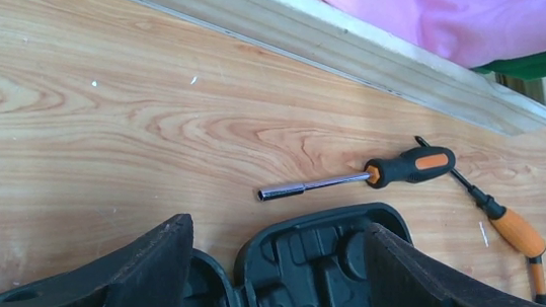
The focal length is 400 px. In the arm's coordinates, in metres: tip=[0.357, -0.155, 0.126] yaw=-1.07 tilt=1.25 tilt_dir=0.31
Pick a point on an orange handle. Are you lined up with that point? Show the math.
Orange handle: at (519, 233)
Spot straight below the gripper: (205, 252)
Offset right in the image ~ 0.331 m
Offset up in the image ~ 0.051 m
Image right, in the arm's axes = (cos(yaw), sin(yaw)) = (cos(-1.07), sin(-1.07)) = (0.480, -0.877)
Image up, in the arm's axes = (-sin(yaw), cos(yaw)) = (0.877, 0.480)
Move = offset right * image right + offset up * image up = 0.331 * (0.480, -0.877) + 0.051 * (0.877, 0.480) = (0.204, -0.266) m
New position = tip + move = (0.357, -0.155) + (0.204, -0.266) = (0.561, -0.421) m
Distance to move = sqrt(0.204**2 + (-0.266)**2) = 0.335 m
Lined up (within 0.02 m)? 0.335 >= 0.02, so no
